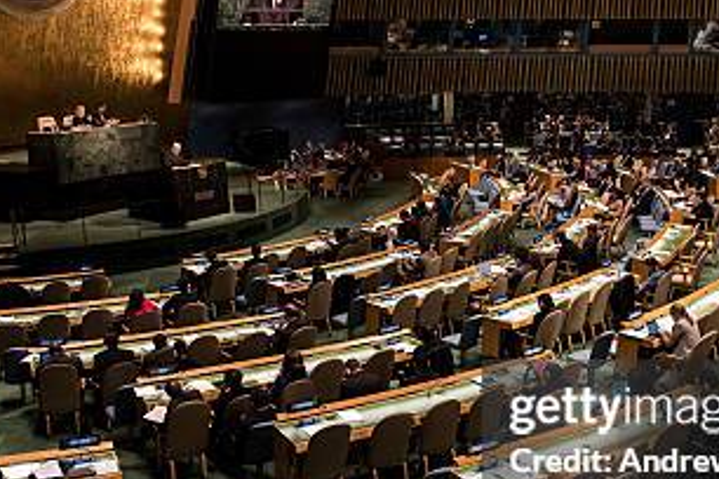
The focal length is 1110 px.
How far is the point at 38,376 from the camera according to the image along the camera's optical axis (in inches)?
458

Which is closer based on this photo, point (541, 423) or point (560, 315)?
point (541, 423)

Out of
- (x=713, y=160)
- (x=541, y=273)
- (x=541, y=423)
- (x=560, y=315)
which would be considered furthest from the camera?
(x=713, y=160)

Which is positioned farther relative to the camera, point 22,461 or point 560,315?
point 560,315

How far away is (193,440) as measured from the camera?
10638 millimetres

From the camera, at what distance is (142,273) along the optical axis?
19904 millimetres

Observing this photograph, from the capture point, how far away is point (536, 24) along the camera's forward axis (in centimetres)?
3237

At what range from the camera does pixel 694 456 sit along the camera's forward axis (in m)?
10.2

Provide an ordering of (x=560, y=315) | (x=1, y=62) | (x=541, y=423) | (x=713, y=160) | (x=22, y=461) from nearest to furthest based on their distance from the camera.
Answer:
(x=22, y=461), (x=541, y=423), (x=560, y=315), (x=1, y=62), (x=713, y=160)

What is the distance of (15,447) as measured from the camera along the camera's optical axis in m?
11.6

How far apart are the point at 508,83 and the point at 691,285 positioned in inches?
615

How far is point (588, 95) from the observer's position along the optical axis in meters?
35.0

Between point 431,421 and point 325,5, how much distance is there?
19657 mm

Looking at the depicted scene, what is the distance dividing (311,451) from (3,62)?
666 inches

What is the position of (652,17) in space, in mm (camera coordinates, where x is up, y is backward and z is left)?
(6082, -30709, -8023)

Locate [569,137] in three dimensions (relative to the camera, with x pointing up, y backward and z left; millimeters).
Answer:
(3056, -33446, -6303)

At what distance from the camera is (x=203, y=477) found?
10.9m

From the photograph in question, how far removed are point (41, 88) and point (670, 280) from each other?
49.3ft

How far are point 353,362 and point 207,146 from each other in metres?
18.4

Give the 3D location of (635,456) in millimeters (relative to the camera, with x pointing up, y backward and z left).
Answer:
(-1945, -9905, -2469)

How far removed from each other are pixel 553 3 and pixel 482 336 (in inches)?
759

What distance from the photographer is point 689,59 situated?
102 feet

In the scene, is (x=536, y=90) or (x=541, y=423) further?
(x=536, y=90)
